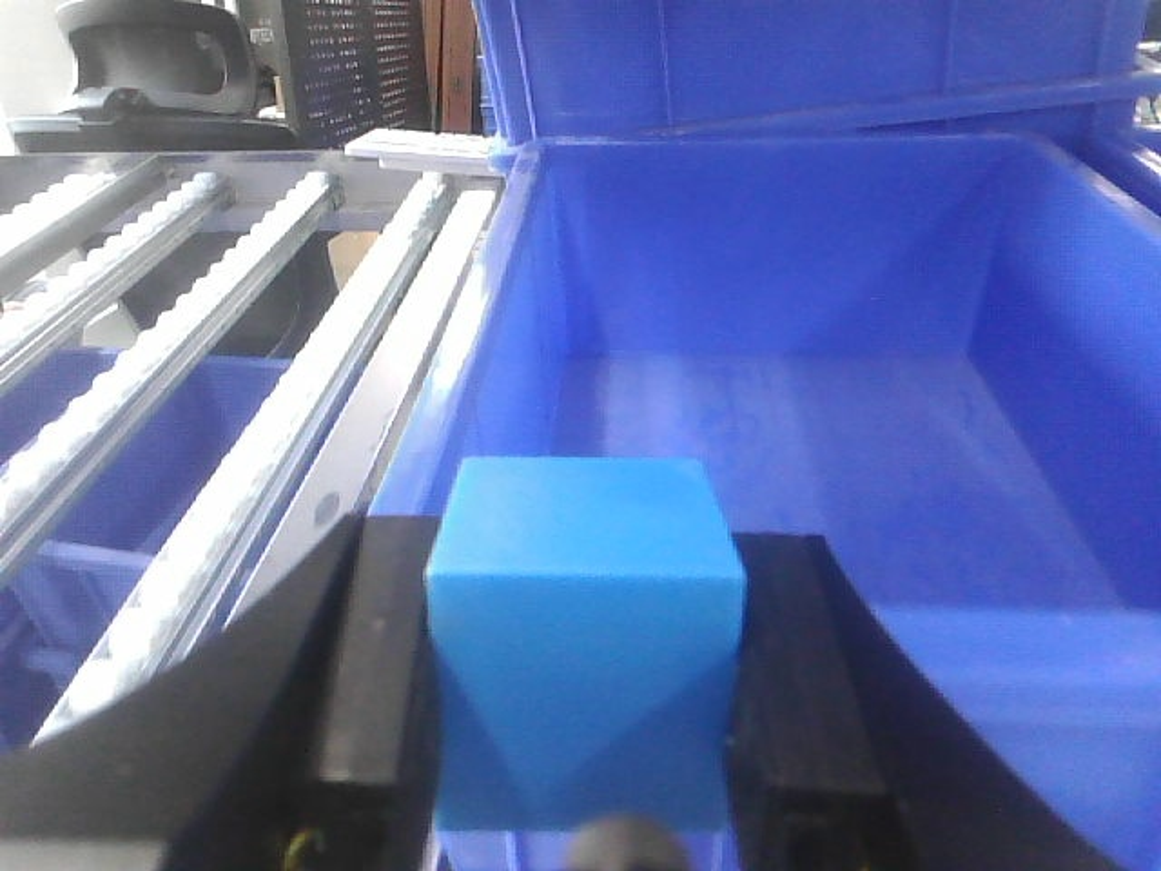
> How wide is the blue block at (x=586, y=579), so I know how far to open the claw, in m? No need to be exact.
0.03 meters, roughly.
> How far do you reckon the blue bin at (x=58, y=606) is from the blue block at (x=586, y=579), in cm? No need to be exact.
I get 88 centimeters.
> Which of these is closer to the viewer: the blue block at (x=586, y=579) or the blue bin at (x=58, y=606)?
The blue block is closer to the camera.
